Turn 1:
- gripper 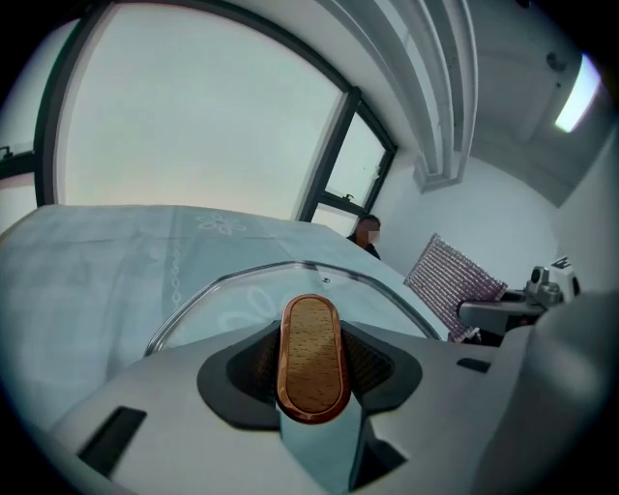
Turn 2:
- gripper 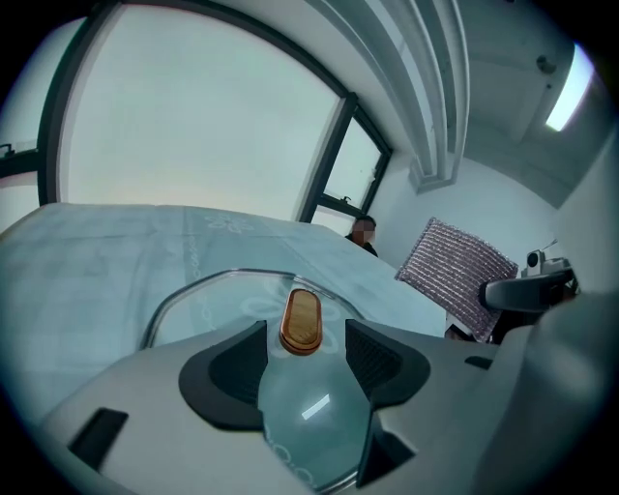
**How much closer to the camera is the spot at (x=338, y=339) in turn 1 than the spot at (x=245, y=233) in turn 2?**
328 mm

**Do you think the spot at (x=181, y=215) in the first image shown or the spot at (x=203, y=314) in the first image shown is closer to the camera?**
the spot at (x=203, y=314) in the first image shown

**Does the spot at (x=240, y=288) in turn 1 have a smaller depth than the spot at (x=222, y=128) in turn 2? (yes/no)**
yes

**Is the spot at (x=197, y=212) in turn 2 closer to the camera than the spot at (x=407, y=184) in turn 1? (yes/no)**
yes

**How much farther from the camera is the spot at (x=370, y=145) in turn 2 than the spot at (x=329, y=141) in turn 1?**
357 mm

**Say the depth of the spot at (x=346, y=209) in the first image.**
around 1425 mm

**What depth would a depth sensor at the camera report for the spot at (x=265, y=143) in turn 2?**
around 760 mm

